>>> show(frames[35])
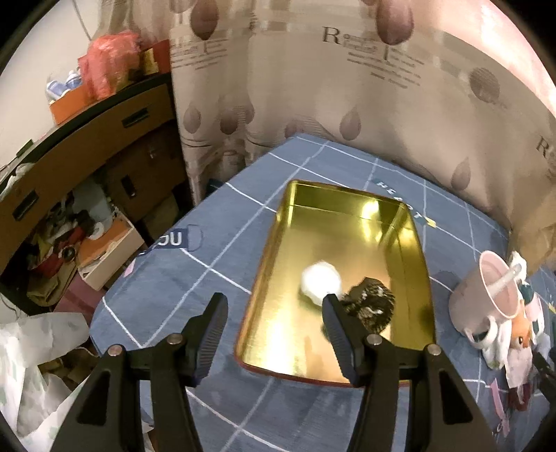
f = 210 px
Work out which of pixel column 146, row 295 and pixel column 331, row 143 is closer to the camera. pixel column 146, row 295
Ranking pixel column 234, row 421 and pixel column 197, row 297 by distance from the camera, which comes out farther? pixel column 197, row 297
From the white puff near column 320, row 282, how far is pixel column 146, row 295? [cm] 19.6 cm
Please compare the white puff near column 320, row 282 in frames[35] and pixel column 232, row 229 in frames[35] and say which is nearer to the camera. the white puff near column 320, row 282 in frames[35]
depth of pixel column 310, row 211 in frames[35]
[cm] 30.6 cm
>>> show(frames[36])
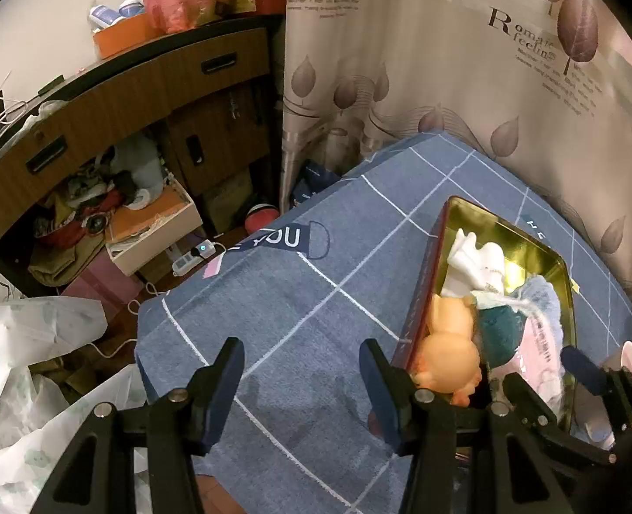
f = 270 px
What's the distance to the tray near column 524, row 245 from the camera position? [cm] 24.1 cm
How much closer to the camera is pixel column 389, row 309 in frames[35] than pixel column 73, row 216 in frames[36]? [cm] 34.9 cm
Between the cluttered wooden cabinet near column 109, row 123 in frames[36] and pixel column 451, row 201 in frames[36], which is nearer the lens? pixel column 451, row 201 in frames[36]
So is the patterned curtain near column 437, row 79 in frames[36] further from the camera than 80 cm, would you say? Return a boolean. false
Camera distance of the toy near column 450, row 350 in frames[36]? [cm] 15.9 cm
